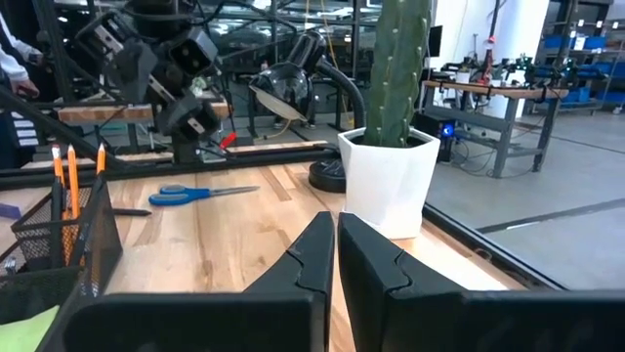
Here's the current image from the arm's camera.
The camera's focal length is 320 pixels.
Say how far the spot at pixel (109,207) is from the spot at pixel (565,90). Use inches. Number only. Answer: 145.6
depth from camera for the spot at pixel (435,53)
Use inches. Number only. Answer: 145.6
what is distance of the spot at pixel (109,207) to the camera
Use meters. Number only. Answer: 0.385
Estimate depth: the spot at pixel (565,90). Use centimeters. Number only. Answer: 289.2
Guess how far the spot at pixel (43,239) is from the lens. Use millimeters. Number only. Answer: 291
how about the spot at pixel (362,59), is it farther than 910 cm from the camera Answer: no
